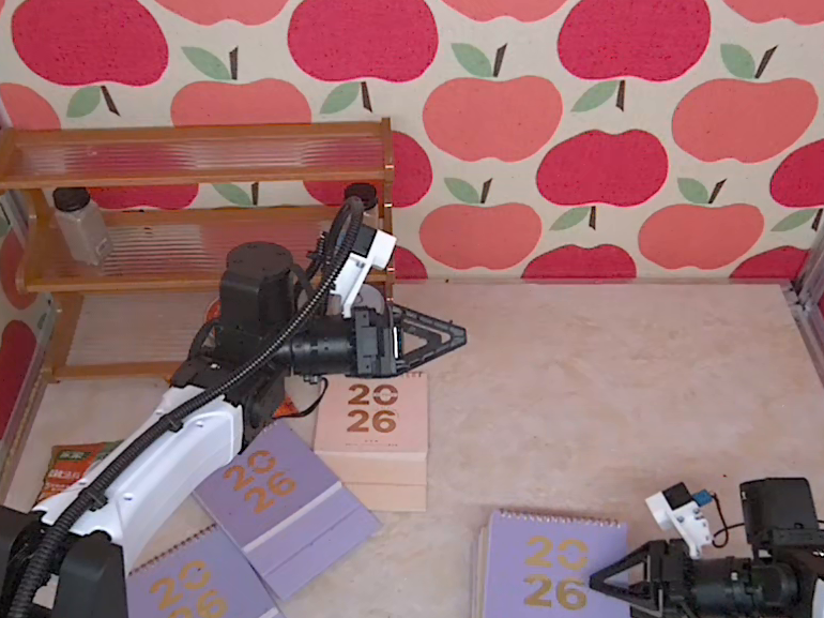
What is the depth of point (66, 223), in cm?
99.1
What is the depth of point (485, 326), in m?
1.18
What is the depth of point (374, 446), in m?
1.03
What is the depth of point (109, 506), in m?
0.51
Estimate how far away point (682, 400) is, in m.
1.09
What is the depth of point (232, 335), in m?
0.68
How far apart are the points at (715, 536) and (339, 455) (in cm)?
46.6
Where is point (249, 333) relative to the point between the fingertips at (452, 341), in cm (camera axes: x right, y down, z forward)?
-17.9, -0.4, -9.3
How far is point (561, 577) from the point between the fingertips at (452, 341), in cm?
28.9
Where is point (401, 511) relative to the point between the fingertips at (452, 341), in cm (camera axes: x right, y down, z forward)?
-4.6, 20.9, 22.3
